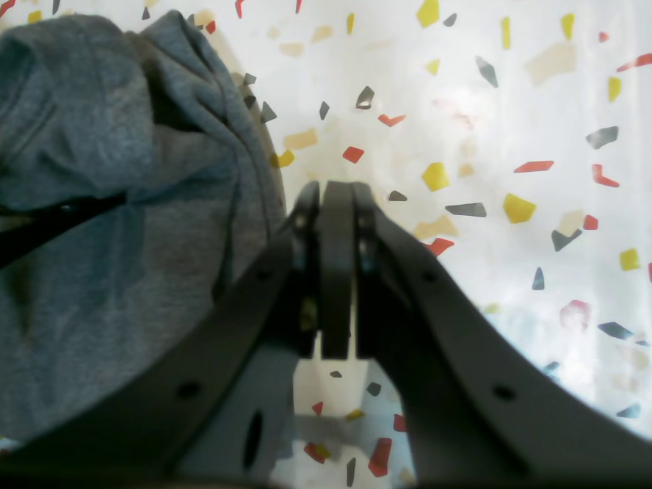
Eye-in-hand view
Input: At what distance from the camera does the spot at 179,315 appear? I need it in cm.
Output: 19.9
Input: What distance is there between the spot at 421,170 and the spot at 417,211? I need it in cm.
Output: 1.8
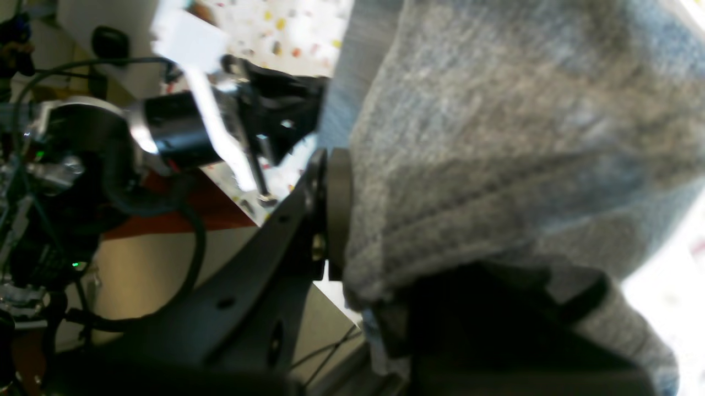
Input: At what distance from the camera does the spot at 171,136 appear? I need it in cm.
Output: 21.5
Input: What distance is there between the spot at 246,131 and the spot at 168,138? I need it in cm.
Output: 5.9
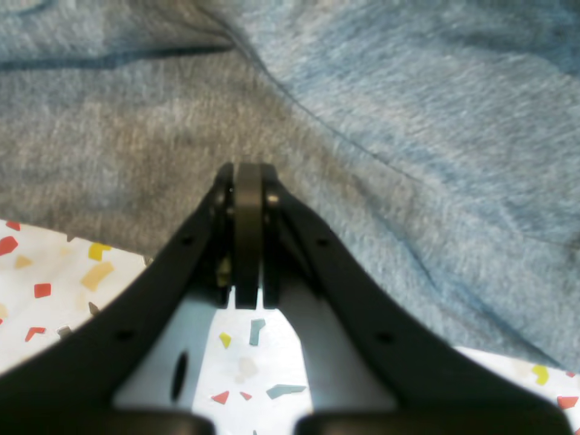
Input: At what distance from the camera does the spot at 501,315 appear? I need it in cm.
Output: 15.5
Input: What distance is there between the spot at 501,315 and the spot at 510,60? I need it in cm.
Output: 10.8
